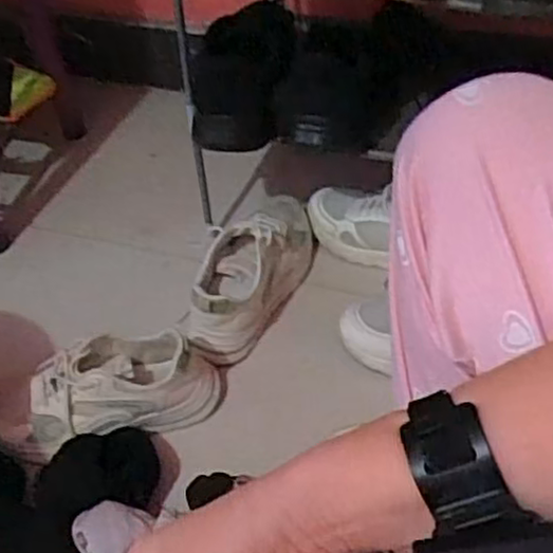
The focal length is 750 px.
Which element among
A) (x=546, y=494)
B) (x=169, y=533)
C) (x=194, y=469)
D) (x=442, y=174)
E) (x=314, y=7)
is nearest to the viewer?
(x=546, y=494)

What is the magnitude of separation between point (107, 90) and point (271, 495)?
105.3 centimetres

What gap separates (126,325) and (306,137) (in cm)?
38.9

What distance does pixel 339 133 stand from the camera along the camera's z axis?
833mm

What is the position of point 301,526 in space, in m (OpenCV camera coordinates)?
(0.012, 0.115, 0.346)

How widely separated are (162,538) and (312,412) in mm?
462

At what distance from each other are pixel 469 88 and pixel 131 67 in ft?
3.324

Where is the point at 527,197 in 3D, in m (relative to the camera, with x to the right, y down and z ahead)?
(0.125, -0.040, 0.381)

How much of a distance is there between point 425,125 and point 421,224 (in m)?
0.055

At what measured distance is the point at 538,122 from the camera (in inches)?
15.49

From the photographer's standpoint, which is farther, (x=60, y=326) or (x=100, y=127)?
(x=100, y=127)

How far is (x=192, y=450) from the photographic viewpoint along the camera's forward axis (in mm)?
797

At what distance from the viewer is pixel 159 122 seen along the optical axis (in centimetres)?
123.9

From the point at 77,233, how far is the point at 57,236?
0.028 m

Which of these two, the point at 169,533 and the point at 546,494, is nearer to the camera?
the point at 546,494

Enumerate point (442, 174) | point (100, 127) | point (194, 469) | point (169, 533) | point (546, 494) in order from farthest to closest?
point (100, 127), point (194, 469), point (442, 174), point (169, 533), point (546, 494)

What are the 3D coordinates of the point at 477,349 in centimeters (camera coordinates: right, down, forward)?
(11.1, 4.0, 41.9)

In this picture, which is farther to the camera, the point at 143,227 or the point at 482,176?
the point at 143,227

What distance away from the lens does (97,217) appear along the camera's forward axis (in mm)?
1066

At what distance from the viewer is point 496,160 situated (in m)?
0.386

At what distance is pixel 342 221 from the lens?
37.73 inches

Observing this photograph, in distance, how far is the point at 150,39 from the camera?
4.085 feet

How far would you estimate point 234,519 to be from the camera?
350 mm
